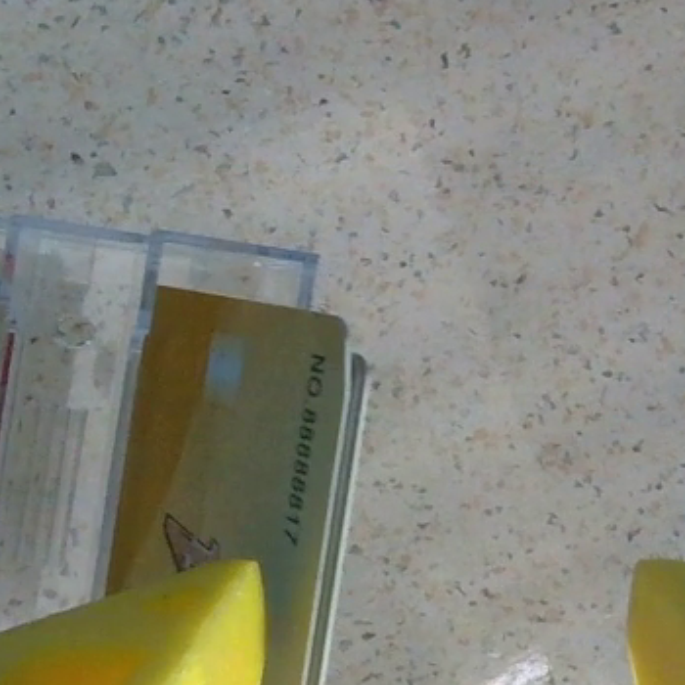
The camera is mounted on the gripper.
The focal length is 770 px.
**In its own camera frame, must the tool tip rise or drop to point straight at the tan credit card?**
up

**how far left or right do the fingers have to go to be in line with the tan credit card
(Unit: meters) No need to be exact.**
0.03 metres to the left

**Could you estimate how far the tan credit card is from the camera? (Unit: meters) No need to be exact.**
0.11 metres

